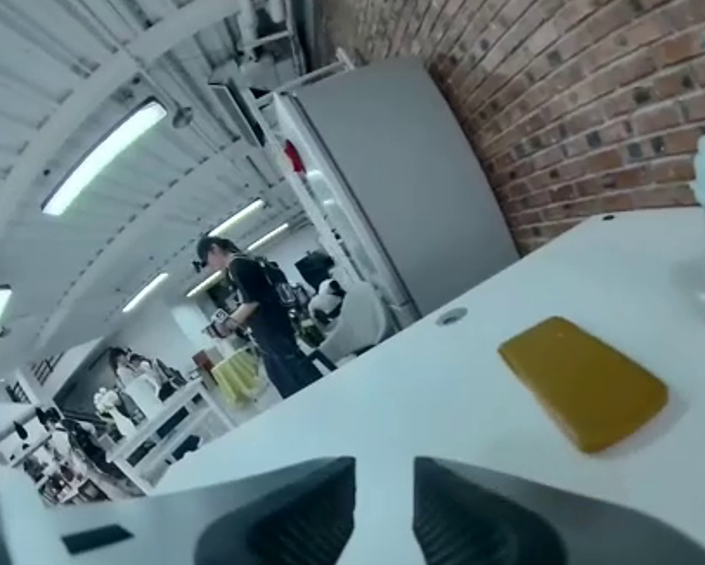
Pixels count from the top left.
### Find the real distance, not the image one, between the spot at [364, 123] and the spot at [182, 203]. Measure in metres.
3.75

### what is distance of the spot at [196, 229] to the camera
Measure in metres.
4.53

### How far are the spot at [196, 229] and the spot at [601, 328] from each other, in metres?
5.42

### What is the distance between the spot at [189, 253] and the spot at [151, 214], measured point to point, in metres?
1.63

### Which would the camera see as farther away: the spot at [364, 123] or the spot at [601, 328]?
spot at [364, 123]

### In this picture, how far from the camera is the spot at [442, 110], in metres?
0.89

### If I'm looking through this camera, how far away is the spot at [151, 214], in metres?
3.18

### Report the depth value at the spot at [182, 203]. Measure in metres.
3.58

